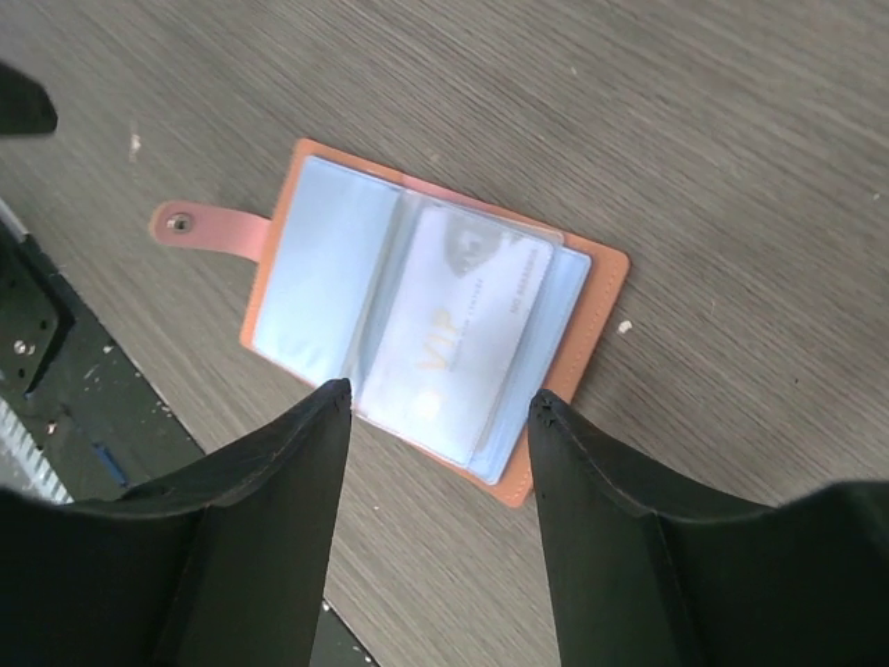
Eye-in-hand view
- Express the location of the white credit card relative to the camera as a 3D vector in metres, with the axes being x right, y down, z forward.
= (0.011, -0.022, 0.209)
